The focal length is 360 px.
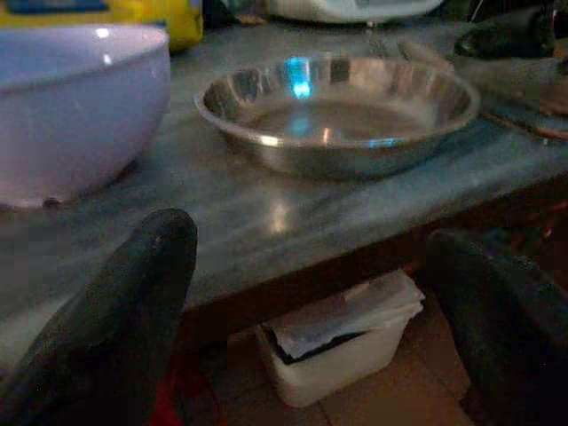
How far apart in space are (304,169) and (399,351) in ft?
2.837

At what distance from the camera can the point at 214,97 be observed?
21.7 cm

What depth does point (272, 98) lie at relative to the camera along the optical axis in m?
0.248

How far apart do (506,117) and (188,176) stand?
0.202 m

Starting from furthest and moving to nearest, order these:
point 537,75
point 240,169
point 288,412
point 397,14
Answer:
point 288,412
point 397,14
point 537,75
point 240,169

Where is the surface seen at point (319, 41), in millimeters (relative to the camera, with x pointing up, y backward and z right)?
(213, -447, 44)

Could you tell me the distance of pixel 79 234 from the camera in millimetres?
155

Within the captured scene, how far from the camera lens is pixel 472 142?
0.209 meters

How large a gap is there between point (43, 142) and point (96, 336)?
0.111 metres

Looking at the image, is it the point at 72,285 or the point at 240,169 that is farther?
the point at 240,169

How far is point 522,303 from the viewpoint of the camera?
2.55 inches

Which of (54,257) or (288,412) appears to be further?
(288,412)

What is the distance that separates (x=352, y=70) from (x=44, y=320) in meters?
0.235

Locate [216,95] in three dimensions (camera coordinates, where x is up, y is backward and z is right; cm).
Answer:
(7.2, -22.0, -4.1)

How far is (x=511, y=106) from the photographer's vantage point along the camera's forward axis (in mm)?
246

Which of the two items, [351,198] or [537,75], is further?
[537,75]

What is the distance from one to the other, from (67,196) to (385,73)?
21.2 cm

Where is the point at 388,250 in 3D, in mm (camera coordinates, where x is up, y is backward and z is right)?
(-18, -173, 50)

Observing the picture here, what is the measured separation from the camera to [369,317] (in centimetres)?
68.7

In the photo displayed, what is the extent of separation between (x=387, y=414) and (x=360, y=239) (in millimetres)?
786

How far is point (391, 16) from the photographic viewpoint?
529 mm

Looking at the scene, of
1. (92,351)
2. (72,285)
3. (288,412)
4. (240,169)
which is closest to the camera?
(92,351)

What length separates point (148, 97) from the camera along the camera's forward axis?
16.0 centimetres
